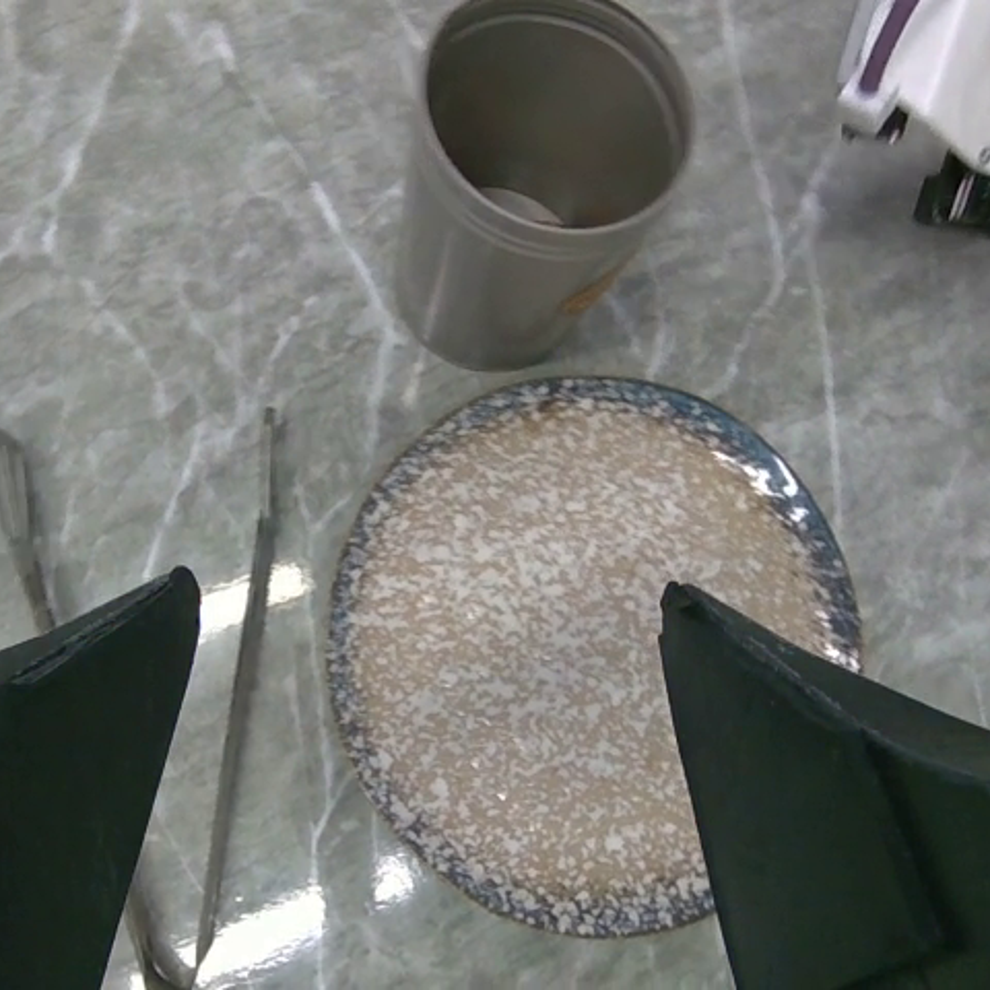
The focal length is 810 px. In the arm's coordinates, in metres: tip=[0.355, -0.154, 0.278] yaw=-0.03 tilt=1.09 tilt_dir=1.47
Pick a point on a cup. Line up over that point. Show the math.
Cup: at (551, 114)
Going straight down, the gripper lands at: (374, 640)
Gap right in the image ≈ 0.068 m
Gap up in the image ≈ 0.234 m
Image right, in the arm's axes = (cos(yaw), sin(yaw)) = (cos(-0.03), sin(-0.03)) = (1.000, -0.030)
Image up, in the arm's axes = (-sin(yaw), cos(yaw)) = (0.030, 1.000)
Move = gap right · image right + gap up · image up = 0.068 · (1.000, -0.030) + 0.234 · (0.030, 1.000) = (0.075, 0.232) m
Target = tip + move = (0.355, -0.154) + (0.075, 0.232) = (0.430, 0.078) m
Length of the move = √(0.075² + 0.232²) = 0.244 m
Lined up before moving (within 0.02 m)? 0.244 ≥ 0.02, so no
